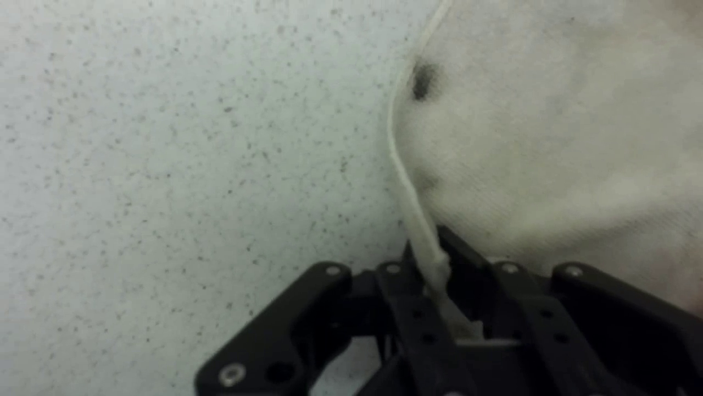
* **pixel [303, 73] depth:** 15.4 cm
* **distance pixel [303, 73] to pixel [226, 131]:** 3.8 cm
* **distance from pixel [528, 49] to pixel [314, 221]:** 10.7 cm
* **pixel [450, 138] range from camera:** 15.9 cm
* **depth to pixel [645, 228]:** 16.8 cm
* **pixel [528, 49] distance to camera:** 15.3 cm
* **pixel [450, 138] to pixel [645, 228] straight line:** 9.1 cm
